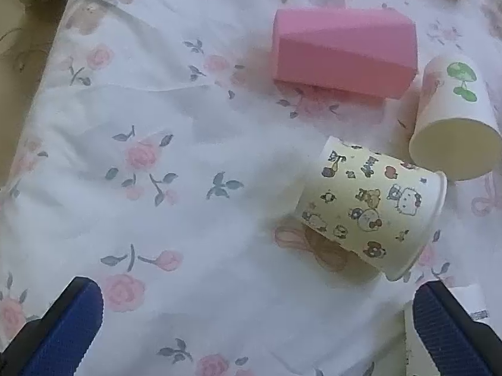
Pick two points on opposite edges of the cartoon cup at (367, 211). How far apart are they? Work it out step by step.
True size ≈ 5.5 cm
Edge pixels: (353, 252), (387, 155)
Size in the image = sqrt((387 - 353)^2 + (252 - 155)^2) = 103 px
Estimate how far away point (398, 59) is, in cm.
22.0
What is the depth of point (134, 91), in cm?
22.4
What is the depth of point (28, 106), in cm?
70.7
